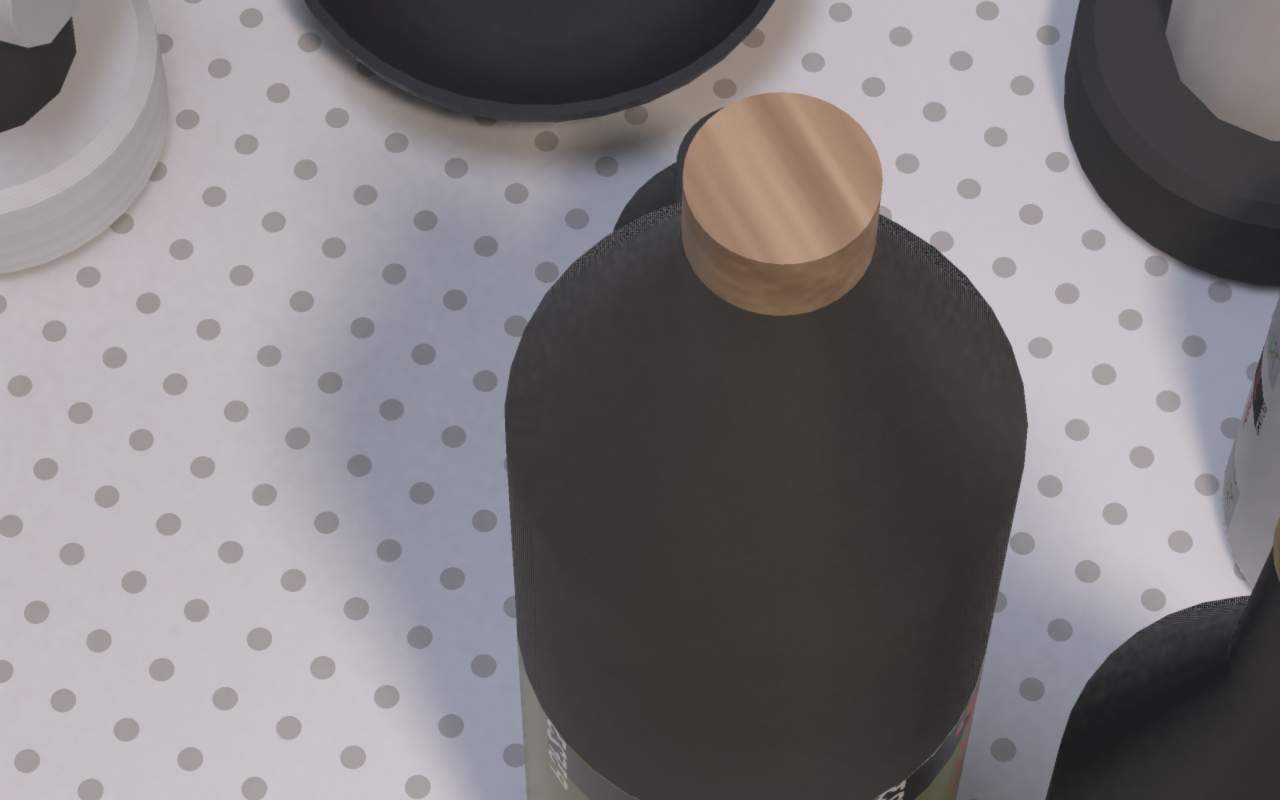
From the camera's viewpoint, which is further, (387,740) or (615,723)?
(387,740)

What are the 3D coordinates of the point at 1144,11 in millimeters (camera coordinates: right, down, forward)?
(120, -93, 920)

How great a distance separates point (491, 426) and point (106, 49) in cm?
12.8

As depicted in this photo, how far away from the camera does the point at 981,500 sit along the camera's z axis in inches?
24.92

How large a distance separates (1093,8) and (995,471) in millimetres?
309

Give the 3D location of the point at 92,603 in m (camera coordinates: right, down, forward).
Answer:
(-0.126, 0.047, 0.887)

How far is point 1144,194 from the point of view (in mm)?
912

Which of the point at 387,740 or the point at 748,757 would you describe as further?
the point at 387,740

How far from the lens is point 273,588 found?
2.916 feet

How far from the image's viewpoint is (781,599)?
622 millimetres

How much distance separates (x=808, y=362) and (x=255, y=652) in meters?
0.314

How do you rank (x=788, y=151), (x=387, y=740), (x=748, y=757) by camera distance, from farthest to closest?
(x=387, y=740) → (x=748, y=757) → (x=788, y=151)

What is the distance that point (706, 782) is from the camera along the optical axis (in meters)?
0.680

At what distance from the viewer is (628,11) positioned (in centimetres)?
95.7

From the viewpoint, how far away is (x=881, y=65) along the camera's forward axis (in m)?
0.955

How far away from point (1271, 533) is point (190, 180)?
0.903ft

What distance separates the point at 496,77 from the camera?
94.5 cm
